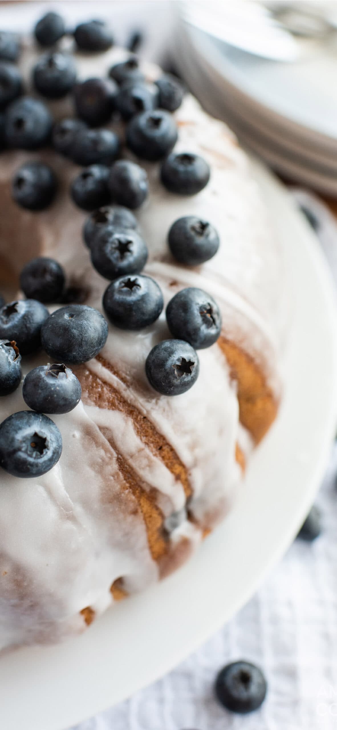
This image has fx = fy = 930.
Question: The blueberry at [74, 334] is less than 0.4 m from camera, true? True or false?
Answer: true

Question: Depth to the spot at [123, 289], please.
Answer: The depth is 0.229 m.

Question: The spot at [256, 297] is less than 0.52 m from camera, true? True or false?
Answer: true

